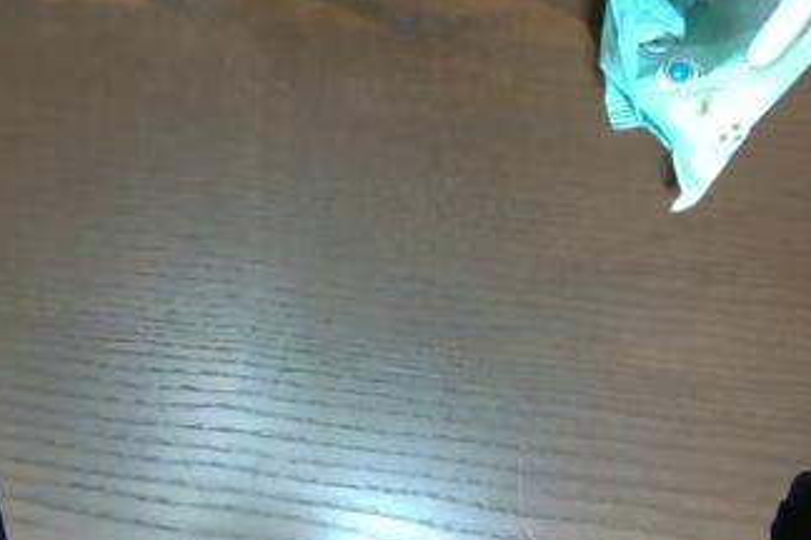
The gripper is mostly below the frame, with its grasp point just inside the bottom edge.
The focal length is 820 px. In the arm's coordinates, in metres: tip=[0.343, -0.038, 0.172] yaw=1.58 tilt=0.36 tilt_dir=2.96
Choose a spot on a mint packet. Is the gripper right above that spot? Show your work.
Mint packet: at (712, 41)
Where the gripper would land: (341, 272)
Offset right in the picture ≈ 0.109 m
Offset up in the picture ≈ 0.075 m
Picture right, in the arm's axes = (cos(yaw), sin(yaw)) = (cos(1.58), sin(1.58)) = (-0.009, 1.000)
Picture up, in the arm's axes = (-sin(yaw), cos(yaw)) = (-1.000, -0.009)
Move = offset right × picture right + offset up × picture up = 0.109 × (-0.009, 1.000) + 0.075 × (-1.000, -0.009) = (-0.076, 0.108) m
Target = tip + move = (0.343, -0.038) + (-0.076, 0.108) = (0.267, 0.070) m
Length of the move = √((-0.076)² + 0.108²) = 0.132 m
Lined up (within 0.02 m)? 0.132 ≥ 0.02, so no
